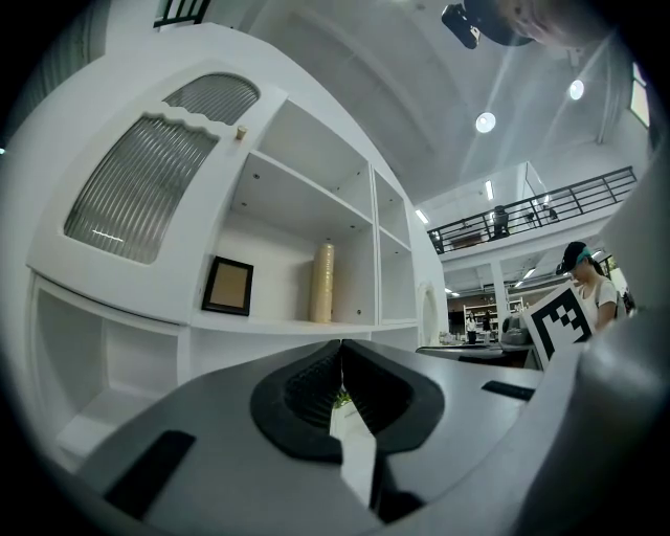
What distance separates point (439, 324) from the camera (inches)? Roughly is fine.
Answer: 60 in
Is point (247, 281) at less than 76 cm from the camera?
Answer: yes
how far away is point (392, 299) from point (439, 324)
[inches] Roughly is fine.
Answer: 52 in
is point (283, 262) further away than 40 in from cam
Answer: no
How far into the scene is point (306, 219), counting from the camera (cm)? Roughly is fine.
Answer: 48 cm
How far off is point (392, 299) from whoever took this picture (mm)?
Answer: 685 mm
